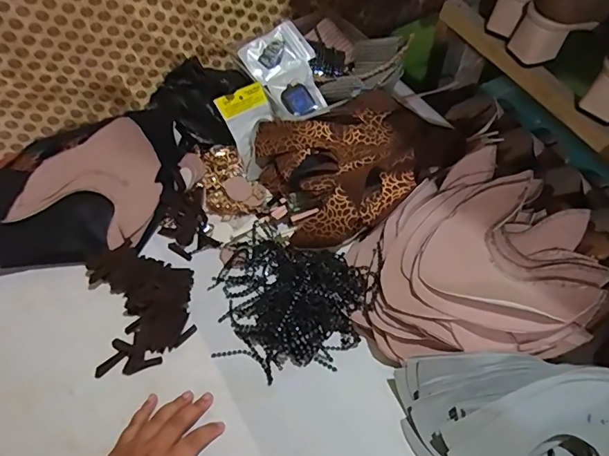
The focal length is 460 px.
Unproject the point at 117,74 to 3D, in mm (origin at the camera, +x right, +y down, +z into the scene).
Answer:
(-301, -248, 741)

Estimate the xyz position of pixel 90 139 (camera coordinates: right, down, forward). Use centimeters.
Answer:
(-30.2, -12.4, 64.9)

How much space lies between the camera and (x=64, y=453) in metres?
0.441

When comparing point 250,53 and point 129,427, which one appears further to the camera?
point 250,53

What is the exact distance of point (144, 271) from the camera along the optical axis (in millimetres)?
547

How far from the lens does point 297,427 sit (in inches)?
18.39

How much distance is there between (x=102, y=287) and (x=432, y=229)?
39.5 cm

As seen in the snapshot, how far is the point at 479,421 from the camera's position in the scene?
1.406 ft

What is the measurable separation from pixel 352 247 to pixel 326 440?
0.225 meters

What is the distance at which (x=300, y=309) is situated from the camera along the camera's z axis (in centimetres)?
50.2

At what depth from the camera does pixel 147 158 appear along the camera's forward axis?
2.052 feet

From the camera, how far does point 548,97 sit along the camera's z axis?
1.870 ft

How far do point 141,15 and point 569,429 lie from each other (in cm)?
75.3

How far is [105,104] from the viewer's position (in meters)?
0.767

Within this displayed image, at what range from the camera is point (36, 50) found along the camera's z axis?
66.0cm

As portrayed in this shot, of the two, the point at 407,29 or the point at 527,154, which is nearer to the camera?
the point at 527,154

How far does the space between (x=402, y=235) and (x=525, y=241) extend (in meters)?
0.136

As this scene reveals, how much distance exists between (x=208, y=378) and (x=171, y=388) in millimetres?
38

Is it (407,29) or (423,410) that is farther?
(407,29)

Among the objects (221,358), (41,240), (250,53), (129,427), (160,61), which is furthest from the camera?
(160,61)

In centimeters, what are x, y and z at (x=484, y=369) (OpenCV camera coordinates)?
(18.0, 14.2, 46.1)

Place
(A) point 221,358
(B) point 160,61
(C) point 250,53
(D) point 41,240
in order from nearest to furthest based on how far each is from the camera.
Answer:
(A) point 221,358 → (D) point 41,240 → (C) point 250,53 → (B) point 160,61

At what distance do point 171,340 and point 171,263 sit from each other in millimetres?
99
